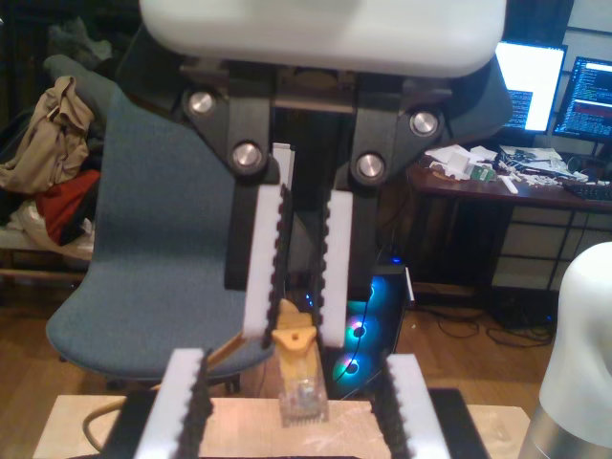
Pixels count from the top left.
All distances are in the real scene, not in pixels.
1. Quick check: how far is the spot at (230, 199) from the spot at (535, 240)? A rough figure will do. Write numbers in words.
One hundred forty-four centimetres.
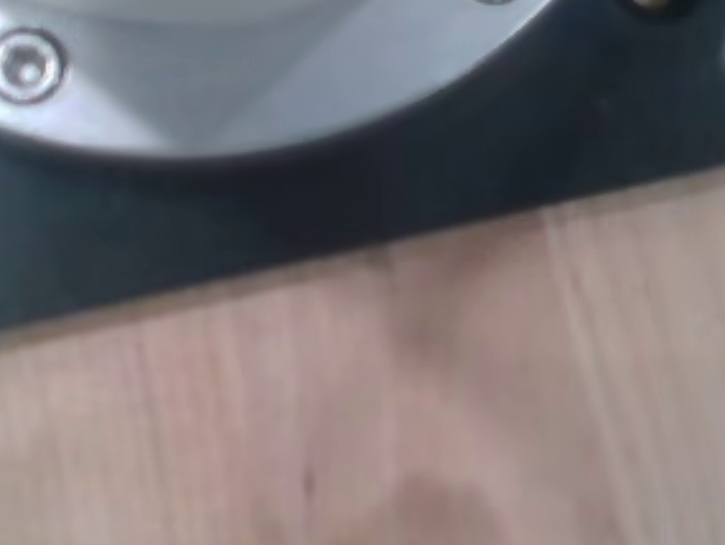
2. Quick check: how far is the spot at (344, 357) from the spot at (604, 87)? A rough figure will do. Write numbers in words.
Four centimetres.
